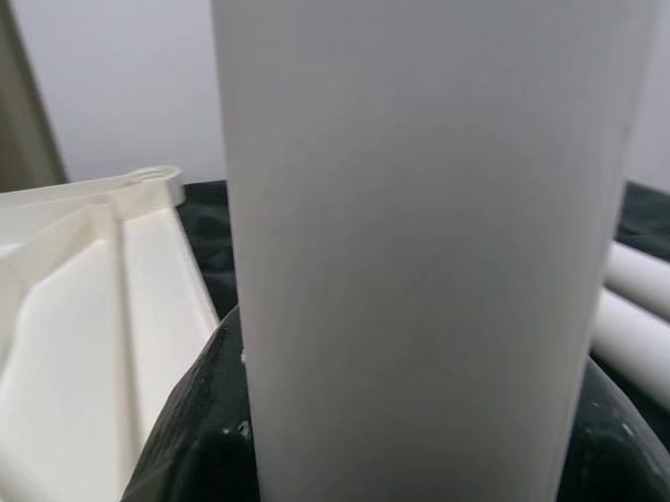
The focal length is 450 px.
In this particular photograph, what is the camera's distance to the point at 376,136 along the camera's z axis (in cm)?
4.5

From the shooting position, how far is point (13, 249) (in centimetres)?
35.1

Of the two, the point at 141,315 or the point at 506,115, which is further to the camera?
the point at 141,315

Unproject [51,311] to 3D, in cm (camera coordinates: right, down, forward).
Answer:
(-17.9, 3.9, 28.2)

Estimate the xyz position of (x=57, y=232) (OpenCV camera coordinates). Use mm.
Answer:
(-236, -16, 379)

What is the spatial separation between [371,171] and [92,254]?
0.37 m

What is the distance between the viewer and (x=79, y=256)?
354 millimetres

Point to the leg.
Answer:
(425,246)

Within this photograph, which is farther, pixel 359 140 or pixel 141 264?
pixel 141 264

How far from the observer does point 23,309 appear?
0.28 metres

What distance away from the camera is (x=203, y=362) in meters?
0.07

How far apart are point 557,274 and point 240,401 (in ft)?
0.14

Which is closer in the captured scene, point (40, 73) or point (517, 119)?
point (517, 119)

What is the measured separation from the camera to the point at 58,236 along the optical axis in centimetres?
37.5

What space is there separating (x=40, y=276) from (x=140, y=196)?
0.13m

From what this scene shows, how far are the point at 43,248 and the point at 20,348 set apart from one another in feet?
0.44

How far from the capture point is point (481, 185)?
0.153 feet

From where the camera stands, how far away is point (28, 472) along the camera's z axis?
0.17 m
